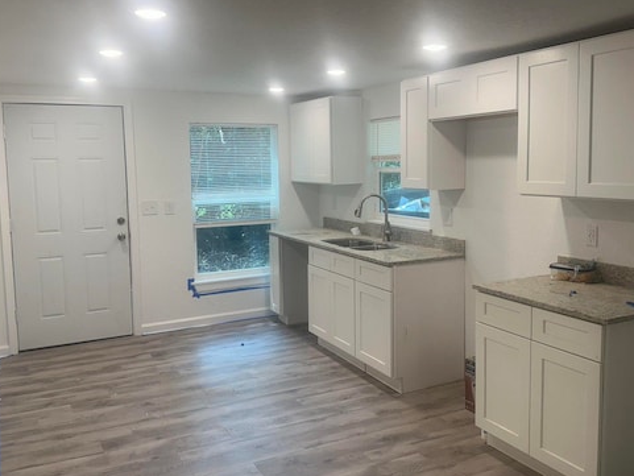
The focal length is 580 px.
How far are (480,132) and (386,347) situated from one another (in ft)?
5.18

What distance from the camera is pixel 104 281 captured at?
5.21m

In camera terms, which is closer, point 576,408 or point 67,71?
point 576,408

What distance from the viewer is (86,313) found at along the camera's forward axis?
5171mm

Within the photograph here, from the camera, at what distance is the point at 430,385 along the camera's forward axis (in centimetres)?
407

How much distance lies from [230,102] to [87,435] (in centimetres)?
323

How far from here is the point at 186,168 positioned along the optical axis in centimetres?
542

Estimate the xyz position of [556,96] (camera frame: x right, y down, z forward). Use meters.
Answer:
(1.24, -0.73, 3.01)

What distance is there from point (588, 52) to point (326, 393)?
261 cm

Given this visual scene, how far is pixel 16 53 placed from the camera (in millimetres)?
3413

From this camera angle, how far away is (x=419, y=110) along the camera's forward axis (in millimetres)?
4000

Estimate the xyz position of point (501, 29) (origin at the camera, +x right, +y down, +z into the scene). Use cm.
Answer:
(91, -102, 283)

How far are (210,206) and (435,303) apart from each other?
2542 millimetres

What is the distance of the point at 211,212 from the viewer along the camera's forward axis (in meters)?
5.64

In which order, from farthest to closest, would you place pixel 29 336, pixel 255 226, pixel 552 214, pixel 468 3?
pixel 255 226
pixel 29 336
pixel 552 214
pixel 468 3

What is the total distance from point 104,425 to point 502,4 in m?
3.17

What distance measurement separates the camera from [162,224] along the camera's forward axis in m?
5.38

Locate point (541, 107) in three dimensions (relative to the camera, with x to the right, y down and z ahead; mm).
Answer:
(1198, -698, 3098)

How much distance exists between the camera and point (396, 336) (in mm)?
3890

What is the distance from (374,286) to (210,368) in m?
1.46

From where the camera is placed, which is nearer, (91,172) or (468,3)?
(468,3)

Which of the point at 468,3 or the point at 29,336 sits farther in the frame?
the point at 29,336

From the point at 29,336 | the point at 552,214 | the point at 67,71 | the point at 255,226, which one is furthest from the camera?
the point at 255,226
